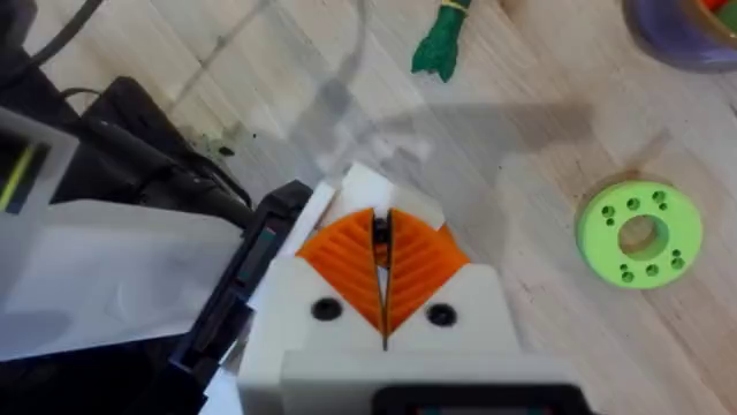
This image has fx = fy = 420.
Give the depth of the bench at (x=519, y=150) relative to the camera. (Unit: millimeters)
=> Approximately 355mm.
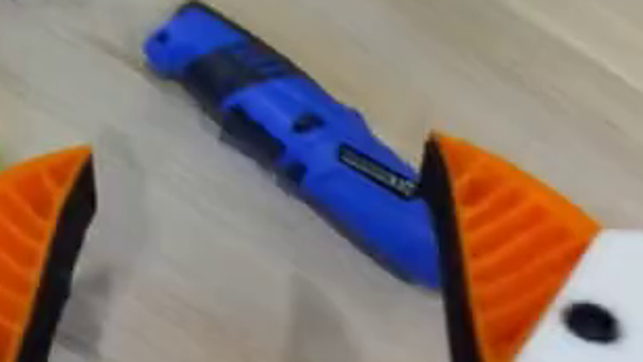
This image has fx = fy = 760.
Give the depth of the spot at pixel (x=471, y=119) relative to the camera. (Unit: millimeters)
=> Approximately 470mm.
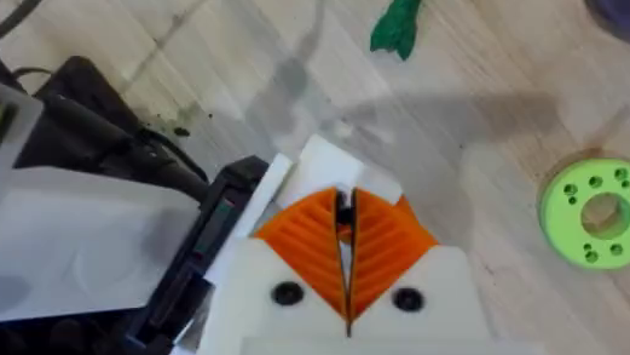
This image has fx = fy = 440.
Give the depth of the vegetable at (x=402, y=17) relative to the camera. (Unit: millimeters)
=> Approximately 337mm.
